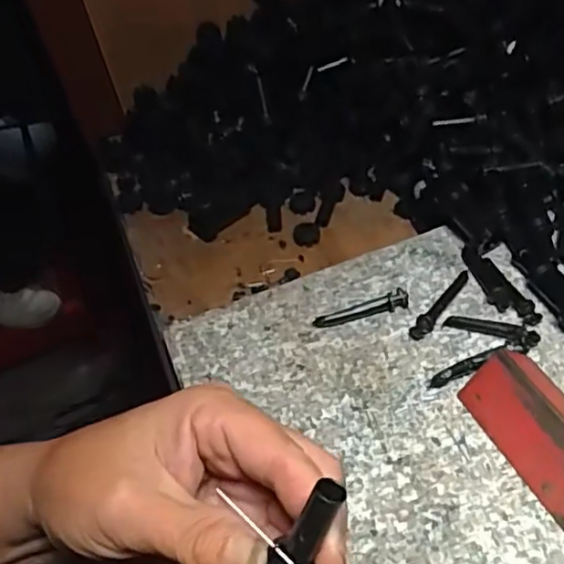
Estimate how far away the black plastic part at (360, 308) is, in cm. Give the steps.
Opposite edges: (312, 324), (408, 296)
True span: about 6.0 cm
Apparent span = sqrt((408 - 312)^2 + (324 - 296)^2) = 100 px
Focal length: about 670 px
Distance from the camera = focal length * true span / apparent span = 670 * 6.0 / 100 = 40.2 cm
